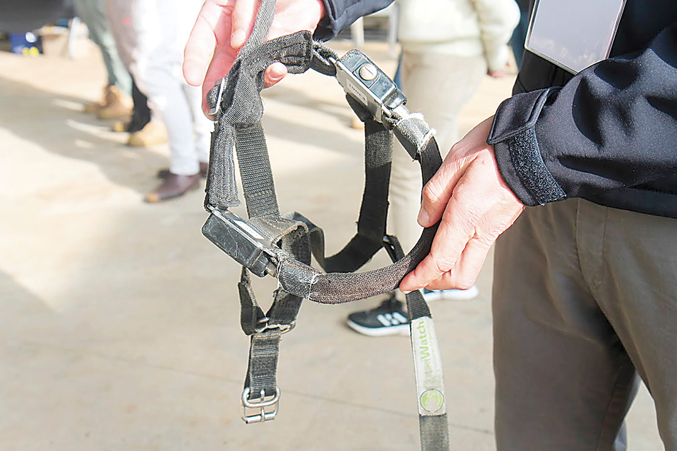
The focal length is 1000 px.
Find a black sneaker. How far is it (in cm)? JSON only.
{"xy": [381, 320], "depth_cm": 290.9}
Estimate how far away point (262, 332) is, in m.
1.67
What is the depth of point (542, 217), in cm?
171.6
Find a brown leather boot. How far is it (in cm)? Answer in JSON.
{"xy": [173, 187], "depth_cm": 397.1}
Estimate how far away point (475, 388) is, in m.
2.67
